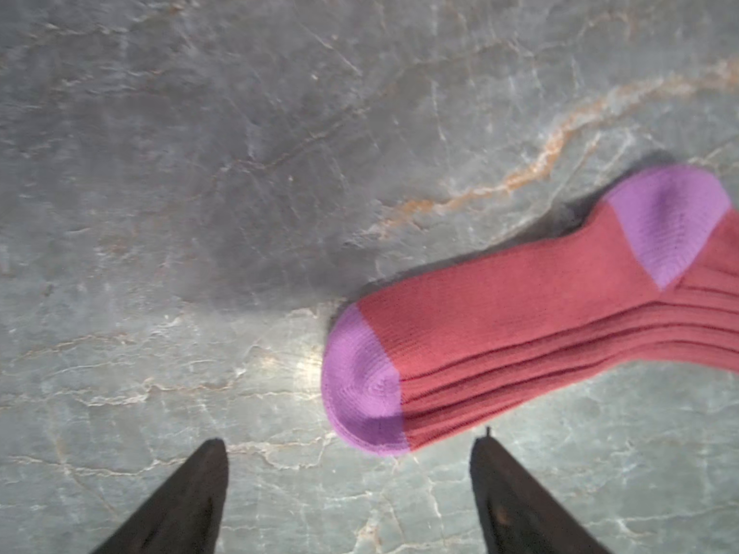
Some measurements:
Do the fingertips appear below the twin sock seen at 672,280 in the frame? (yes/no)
Yes.
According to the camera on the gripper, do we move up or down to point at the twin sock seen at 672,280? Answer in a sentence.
It has to go up to point at the twin sock seen at 672,280.
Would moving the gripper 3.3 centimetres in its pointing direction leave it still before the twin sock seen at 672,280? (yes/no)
Yes.
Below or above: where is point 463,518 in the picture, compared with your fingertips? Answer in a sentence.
Point 463,518 appears below the fingertips in the picture.
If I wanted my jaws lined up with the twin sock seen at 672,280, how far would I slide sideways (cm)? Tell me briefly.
Looks like 14.3 centimetres to the right.
